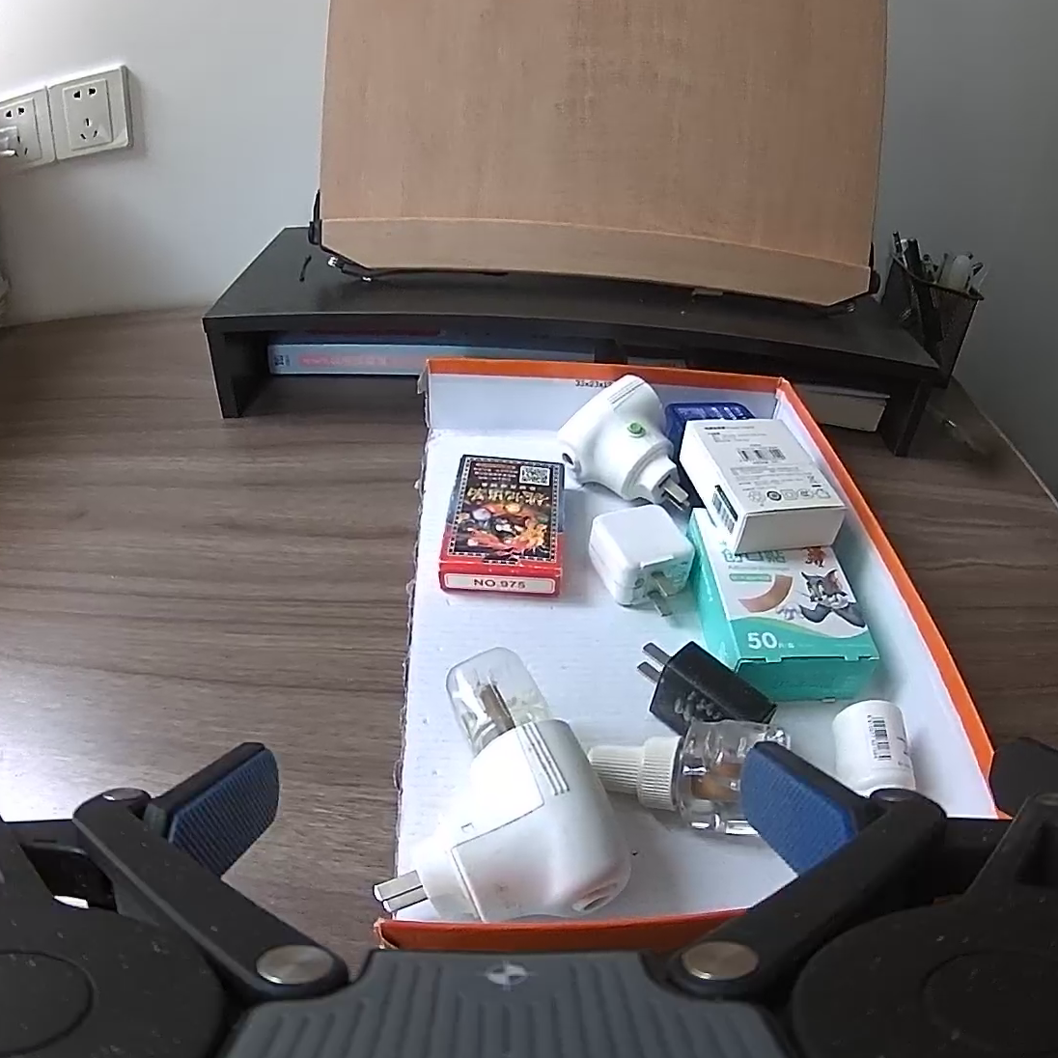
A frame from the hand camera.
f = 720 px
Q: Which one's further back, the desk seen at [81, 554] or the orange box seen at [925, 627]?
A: The desk.
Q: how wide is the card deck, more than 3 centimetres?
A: Yes.
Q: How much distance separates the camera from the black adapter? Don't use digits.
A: Twenty-seven centimetres.
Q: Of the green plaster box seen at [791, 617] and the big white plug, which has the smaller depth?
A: The big white plug.
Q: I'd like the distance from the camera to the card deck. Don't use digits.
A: Thirty-five centimetres.
